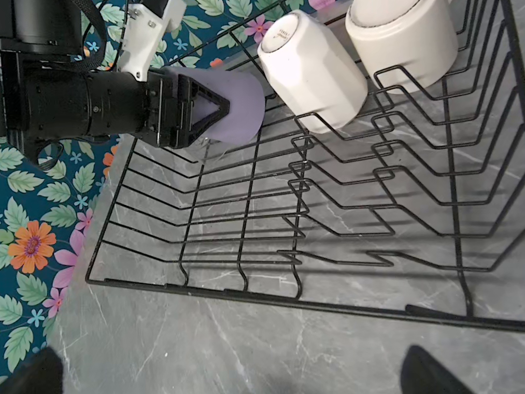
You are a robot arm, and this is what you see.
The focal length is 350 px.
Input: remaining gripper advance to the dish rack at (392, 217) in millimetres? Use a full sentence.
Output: The fingertips would draw even with the dish rack at (392, 217) after a forward move of 218 millimetres.
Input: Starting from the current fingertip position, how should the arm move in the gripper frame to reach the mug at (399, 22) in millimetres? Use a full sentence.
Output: Relative to the jaws and in their own frame, the mug at (399, 22) is 147 millimetres right, 58 millimetres up and 250 millimetres forward.
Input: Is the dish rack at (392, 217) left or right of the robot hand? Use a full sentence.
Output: To reach the dish rack at (392, 217), the hand has to go right.
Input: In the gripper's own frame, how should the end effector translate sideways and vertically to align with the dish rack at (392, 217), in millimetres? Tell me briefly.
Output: You'd move 162 millimetres right and 102 millimetres down.
